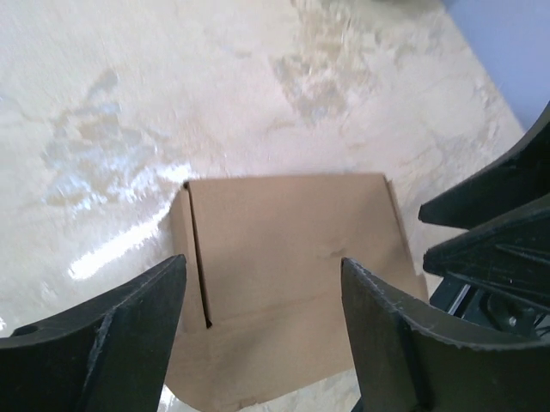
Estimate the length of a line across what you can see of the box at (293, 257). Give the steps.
Actual size ≈ 14.0 cm
Opposite edges: (291, 177), (298, 388)
Size in pixels = √((298 − 291)² + (388 − 177)²) = 211 px
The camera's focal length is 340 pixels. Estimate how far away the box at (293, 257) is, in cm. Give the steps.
Depth = focal length × actual size / size in pixels = 340 × 14.0 / 211 = 22.6 cm
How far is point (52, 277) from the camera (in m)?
0.208
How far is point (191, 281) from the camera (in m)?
0.197
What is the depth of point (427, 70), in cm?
46.4
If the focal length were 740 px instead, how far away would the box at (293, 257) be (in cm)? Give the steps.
Depth = focal length × actual size / size in pixels = 740 × 14.0 / 211 = 49.1 cm
